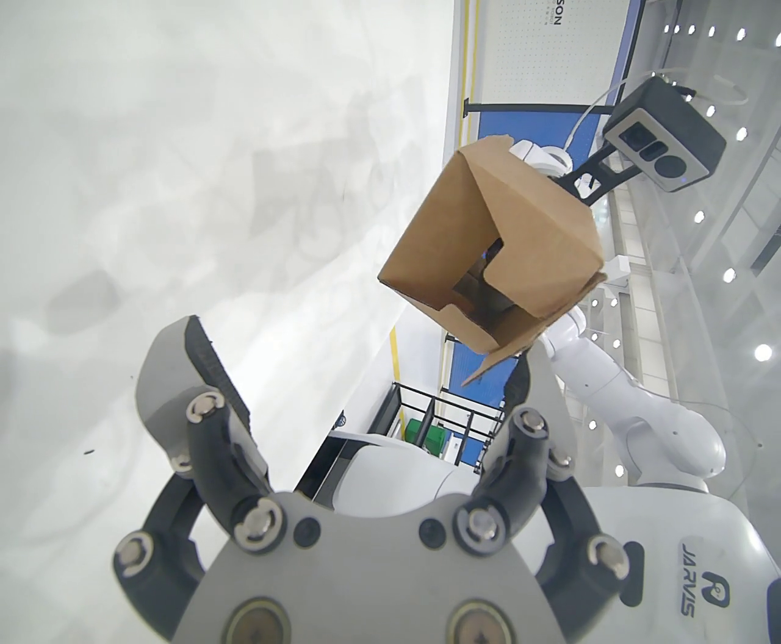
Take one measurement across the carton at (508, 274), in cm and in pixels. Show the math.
Real size ≈ 8.6 cm
Edges: (431, 188), (552, 323)
Size in the image = √((552 − 431)² + (323 − 188)²) = 181 px
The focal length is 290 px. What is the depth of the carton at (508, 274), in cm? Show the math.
Depth = focal length × real size / size in the image = 290 × 8.6 / 181 = 13.8 cm
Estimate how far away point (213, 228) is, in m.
0.177
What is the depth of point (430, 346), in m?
3.543
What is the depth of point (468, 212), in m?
0.138
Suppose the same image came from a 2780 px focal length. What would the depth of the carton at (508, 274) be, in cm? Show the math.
Depth = focal length × real size / size in the image = 2780 × 8.6 / 181 = 132.1 cm
